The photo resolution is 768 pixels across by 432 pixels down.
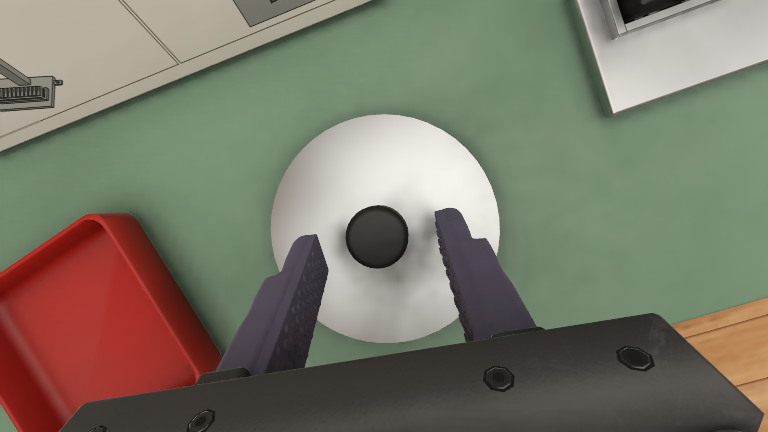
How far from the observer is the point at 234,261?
0.657 feet

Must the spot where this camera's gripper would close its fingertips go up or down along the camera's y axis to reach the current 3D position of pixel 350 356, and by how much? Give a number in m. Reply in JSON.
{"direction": "down", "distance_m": 0.069}

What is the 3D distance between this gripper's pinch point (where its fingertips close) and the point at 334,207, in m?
0.038

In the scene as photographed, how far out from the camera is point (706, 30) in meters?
0.166

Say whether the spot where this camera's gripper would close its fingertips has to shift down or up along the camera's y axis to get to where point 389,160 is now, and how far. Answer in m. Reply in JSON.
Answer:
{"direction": "up", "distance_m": 0.039}

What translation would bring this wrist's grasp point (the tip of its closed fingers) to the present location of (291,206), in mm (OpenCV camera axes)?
(-47, -16, 31)

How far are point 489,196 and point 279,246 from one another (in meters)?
0.113

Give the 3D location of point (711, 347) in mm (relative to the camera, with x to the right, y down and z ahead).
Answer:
(855, 343, 905)

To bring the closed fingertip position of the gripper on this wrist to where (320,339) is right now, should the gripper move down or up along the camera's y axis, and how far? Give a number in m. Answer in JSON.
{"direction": "down", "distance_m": 0.060}

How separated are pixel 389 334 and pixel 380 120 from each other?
0.367 ft

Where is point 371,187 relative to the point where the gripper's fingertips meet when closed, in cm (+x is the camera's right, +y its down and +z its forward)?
(-0.4, -2.6, 2.3)

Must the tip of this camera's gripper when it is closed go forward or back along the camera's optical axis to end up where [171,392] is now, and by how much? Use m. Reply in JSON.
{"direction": "back", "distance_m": 0.086}

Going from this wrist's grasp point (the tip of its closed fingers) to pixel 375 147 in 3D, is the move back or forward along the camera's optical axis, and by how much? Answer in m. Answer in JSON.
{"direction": "forward", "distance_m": 0.025}

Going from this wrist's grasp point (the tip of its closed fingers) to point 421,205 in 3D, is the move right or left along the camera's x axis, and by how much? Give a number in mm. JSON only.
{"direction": "right", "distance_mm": 21}

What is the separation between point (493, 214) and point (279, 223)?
112 mm

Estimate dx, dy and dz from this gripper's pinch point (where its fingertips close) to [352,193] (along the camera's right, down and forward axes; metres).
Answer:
(-0.014, -0.023, 0.024)

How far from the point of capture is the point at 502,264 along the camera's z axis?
0.617ft

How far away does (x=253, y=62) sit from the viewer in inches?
7.58

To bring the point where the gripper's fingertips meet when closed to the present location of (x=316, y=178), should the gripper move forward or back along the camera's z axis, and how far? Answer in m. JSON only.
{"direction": "forward", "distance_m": 0.028}

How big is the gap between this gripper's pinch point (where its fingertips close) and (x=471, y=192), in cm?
5.6
